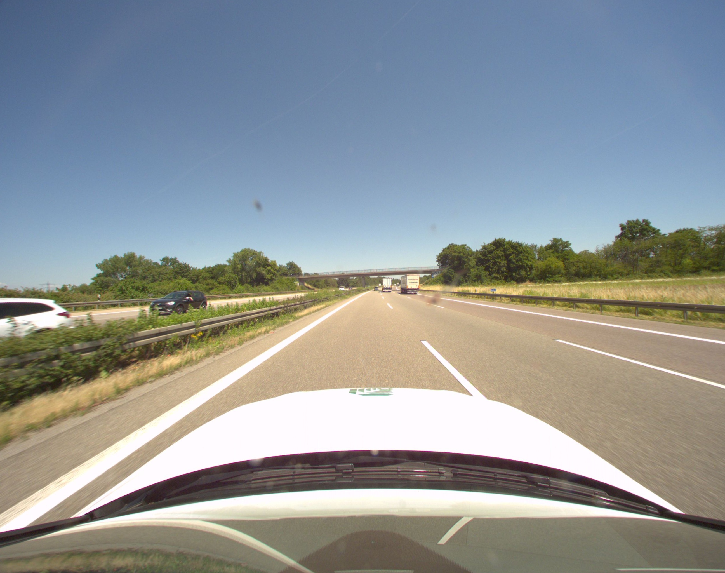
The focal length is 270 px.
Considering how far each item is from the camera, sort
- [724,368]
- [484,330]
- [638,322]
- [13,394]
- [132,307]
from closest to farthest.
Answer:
[13,394] → [724,368] → [484,330] → [132,307] → [638,322]

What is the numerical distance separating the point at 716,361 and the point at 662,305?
349 inches

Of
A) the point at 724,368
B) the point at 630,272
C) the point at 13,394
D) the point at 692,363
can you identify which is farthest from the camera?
the point at 630,272

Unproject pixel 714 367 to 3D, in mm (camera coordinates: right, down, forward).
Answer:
(6228, 1460, 4866)

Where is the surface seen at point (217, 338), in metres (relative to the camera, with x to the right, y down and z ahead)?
(-4.36, 1.54, 7.89)

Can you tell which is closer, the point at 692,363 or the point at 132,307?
the point at 692,363

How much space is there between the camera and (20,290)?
68.3 feet

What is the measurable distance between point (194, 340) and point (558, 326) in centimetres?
1201

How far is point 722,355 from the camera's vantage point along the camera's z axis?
571 centimetres

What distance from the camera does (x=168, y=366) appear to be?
209 inches

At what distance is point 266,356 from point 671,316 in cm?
1833

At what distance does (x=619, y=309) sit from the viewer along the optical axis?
15796 mm

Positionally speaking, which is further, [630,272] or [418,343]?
[630,272]

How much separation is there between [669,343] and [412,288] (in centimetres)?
4692

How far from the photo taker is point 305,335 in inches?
340

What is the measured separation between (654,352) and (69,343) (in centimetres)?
1122

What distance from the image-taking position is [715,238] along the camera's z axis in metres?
77.6

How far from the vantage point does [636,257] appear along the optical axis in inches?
3105

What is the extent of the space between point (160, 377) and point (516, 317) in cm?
1362

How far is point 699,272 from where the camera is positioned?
75.2 meters

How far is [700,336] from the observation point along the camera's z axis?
771 cm

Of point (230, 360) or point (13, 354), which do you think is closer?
point (13, 354)

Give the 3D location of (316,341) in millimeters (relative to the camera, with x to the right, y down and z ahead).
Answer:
(-1430, 1573, 7639)
